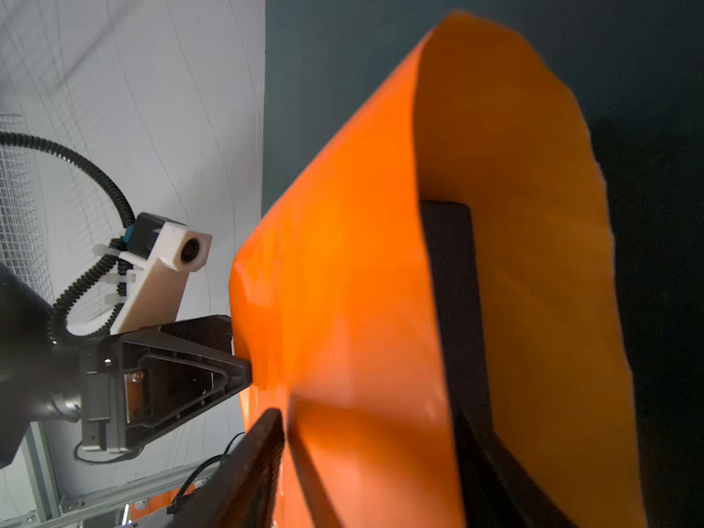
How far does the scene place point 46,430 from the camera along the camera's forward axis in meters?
0.598

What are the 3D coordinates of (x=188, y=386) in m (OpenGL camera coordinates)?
(-0.104, -0.073, -0.192)

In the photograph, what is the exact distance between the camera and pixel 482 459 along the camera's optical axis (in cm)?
6.5

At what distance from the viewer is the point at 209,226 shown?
58.8 centimetres

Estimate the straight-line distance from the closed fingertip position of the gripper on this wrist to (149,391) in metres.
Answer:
0.154

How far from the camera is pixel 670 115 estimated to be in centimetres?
8.0

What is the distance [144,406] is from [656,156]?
258 millimetres

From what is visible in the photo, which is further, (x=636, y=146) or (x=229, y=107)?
(x=229, y=107)

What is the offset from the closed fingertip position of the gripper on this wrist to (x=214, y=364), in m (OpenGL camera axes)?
(-0.091, -0.011, -0.097)

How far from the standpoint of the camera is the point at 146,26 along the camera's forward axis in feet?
1.494

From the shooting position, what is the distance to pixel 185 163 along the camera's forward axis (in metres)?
0.539

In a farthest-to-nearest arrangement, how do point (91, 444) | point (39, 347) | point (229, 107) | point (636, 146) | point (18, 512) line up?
point (18, 512)
point (229, 107)
point (39, 347)
point (91, 444)
point (636, 146)

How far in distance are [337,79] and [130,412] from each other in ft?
0.900

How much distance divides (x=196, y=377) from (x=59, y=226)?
49.5cm

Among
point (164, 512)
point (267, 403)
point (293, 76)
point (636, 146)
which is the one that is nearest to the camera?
point (636, 146)

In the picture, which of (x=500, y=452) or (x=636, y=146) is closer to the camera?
(x=500, y=452)

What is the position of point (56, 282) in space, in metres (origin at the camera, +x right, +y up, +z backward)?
(-0.501, -0.028, -0.513)

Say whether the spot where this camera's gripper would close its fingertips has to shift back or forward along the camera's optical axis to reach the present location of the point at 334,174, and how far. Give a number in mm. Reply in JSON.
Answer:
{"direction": "back", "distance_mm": 23}

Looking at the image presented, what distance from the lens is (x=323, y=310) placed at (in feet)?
0.268

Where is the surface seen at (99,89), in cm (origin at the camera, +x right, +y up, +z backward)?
(-38.7, 24.9, -45.8)

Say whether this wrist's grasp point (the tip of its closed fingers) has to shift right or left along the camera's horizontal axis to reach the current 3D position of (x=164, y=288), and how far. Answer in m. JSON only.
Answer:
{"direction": "left", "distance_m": 0.131}

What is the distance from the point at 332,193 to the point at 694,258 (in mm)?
99

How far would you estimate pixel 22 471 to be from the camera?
589mm

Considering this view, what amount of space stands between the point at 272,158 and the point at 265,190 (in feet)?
0.259

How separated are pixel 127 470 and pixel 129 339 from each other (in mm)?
747

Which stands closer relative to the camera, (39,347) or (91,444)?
(91,444)

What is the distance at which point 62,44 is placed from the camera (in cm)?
42.6
